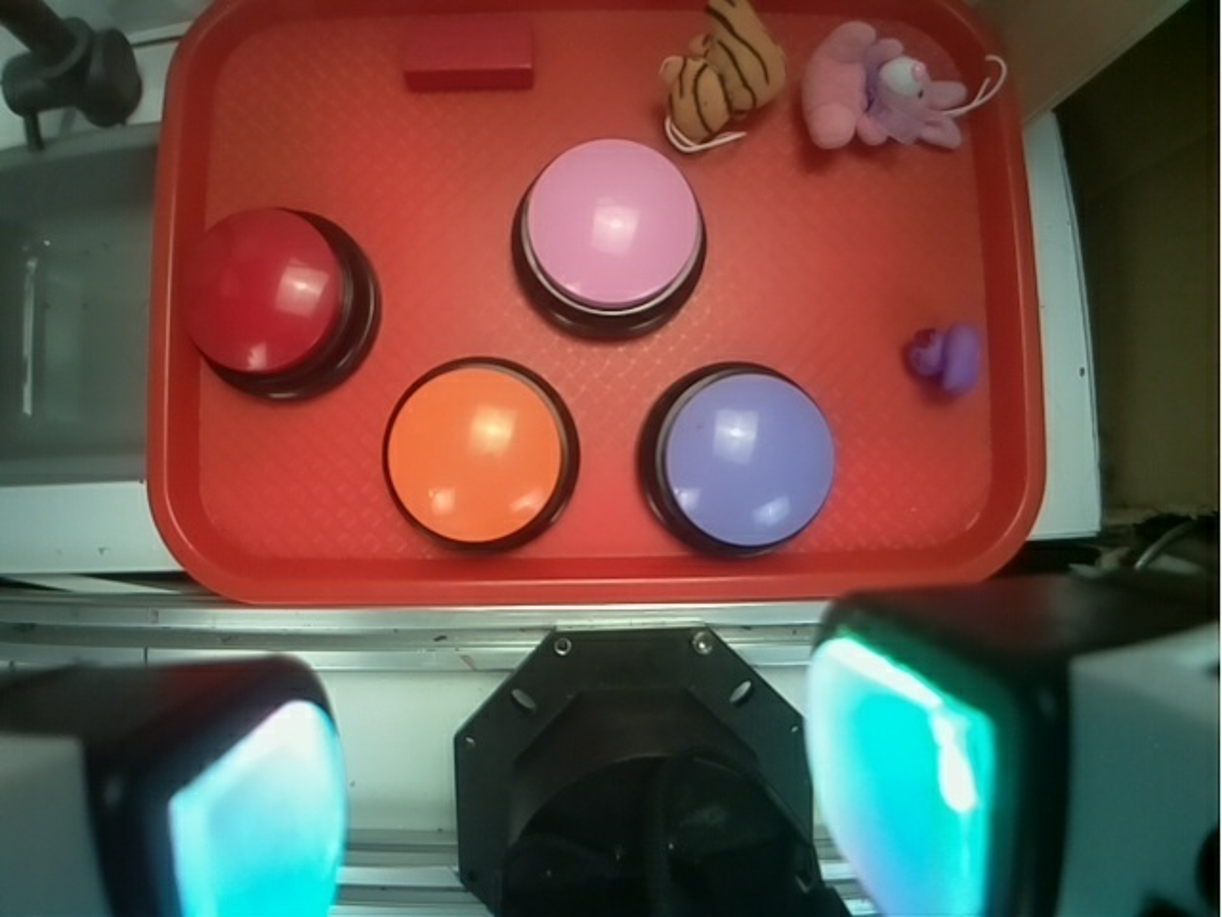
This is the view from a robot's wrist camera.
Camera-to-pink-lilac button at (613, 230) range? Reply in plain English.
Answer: Roughly 26.2cm from the viewpoint.
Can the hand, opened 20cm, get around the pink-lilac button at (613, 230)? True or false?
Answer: True.
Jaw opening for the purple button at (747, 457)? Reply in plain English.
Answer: Around 7.4cm across.
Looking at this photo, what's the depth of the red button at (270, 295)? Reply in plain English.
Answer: 26.1cm, roughly.
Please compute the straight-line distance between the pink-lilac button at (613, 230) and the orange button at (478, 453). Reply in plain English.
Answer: They're about 10.9cm apart.
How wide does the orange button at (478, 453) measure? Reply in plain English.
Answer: It's about 8.0cm across.
